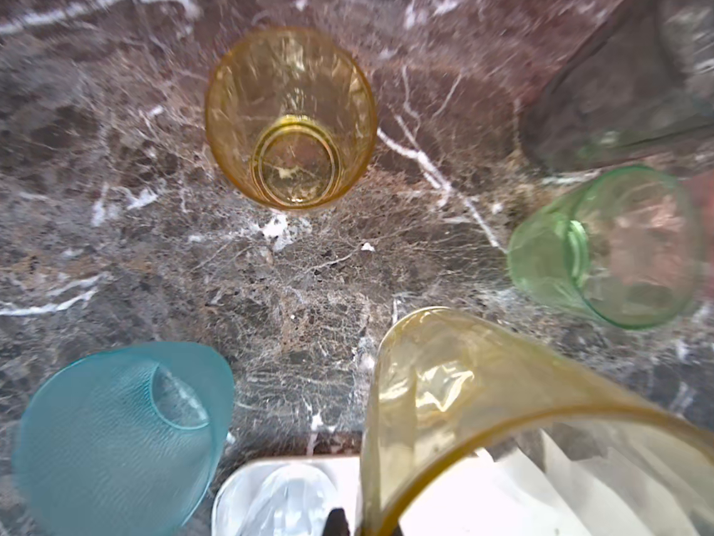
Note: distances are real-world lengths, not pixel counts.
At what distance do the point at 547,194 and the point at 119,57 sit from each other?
0.32 metres

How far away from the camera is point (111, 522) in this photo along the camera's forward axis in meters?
0.17

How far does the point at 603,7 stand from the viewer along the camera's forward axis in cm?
33.4

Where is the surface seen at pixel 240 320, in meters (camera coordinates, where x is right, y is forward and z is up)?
(-0.080, 0.292, -0.035)

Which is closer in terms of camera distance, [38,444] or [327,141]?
[38,444]

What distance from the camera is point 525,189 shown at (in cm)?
32.0

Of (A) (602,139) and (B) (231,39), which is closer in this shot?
(A) (602,139)

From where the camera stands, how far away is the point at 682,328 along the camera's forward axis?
0.33m

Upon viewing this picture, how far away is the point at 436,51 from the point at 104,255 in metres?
0.27

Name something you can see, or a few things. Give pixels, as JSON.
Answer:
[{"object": "teal glass", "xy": [116, 447]}, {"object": "tall yellow glass", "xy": [422, 382]}]

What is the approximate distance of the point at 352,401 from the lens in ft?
0.98

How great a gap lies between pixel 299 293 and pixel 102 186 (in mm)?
145

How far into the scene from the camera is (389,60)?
31.2 centimetres

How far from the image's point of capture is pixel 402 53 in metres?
0.31

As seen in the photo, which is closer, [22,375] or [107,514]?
[107,514]

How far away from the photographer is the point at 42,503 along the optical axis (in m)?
0.17

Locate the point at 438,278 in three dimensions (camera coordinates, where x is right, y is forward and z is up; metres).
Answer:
(0.059, 0.309, -0.007)

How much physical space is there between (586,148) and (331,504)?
0.27 meters
